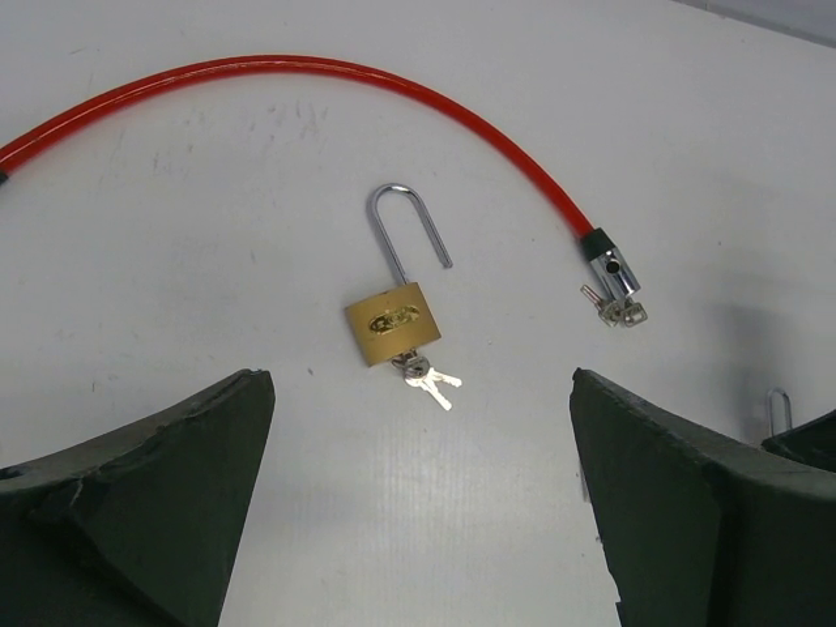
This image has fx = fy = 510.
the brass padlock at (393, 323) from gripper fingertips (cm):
20.9
